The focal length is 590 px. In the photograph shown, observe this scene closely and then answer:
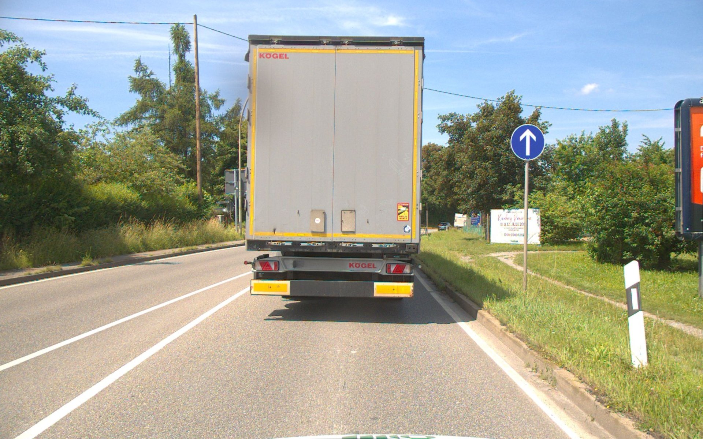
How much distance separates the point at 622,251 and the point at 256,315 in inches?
594

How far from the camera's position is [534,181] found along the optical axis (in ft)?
113

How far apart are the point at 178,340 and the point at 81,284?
6666 mm

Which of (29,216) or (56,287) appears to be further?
(29,216)

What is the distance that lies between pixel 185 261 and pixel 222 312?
10.7 m

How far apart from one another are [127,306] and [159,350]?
3.42 meters

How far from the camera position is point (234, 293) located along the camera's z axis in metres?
11.7

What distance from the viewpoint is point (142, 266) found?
17.4 m

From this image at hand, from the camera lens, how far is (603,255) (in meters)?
21.3

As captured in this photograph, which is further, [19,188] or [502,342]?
[19,188]

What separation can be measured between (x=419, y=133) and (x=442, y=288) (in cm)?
512

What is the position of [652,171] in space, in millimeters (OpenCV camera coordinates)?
(9238, -1346, 18497)

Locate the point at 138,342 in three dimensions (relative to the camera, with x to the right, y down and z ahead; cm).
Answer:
(-262, 145, 709)

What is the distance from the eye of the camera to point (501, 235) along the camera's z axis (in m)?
32.3

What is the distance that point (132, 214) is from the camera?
78.4 ft

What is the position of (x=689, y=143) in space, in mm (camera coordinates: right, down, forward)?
(6946, -1450, 12372)

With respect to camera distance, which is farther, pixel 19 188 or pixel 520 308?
pixel 19 188

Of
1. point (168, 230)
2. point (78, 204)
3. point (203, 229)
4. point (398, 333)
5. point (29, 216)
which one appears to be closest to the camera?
point (398, 333)

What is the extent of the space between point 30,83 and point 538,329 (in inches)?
616

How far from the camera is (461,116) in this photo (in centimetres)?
4400

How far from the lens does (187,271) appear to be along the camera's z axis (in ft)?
53.2

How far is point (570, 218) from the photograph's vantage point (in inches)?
1158

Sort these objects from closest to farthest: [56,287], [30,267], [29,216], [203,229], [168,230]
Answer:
[56,287]
[30,267]
[29,216]
[168,230]
[203,229]
